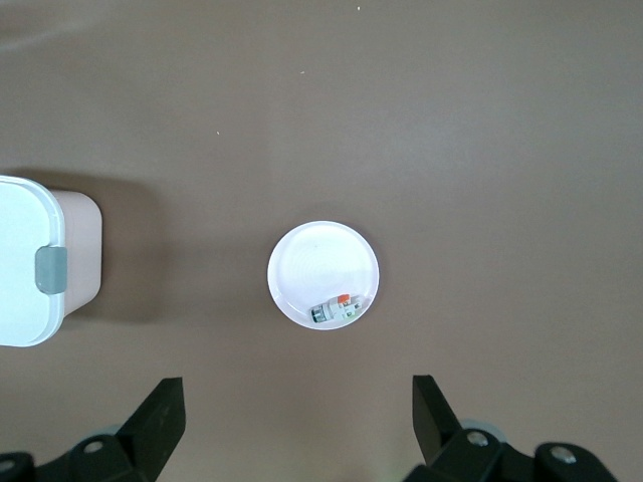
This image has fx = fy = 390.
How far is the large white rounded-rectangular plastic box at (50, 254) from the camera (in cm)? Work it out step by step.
Real size ≈ 20.4 cm
Endpoints: (50, 191), (50, 336)
Size in pixels = 336 - 191 = 145 px
Distance from the camera = focal length * real size / size in pixels = 390 * 20.4 / 145 = 54.9 cm
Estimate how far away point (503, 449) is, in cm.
10.1
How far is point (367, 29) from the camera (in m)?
0.601
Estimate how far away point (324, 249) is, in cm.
65.2
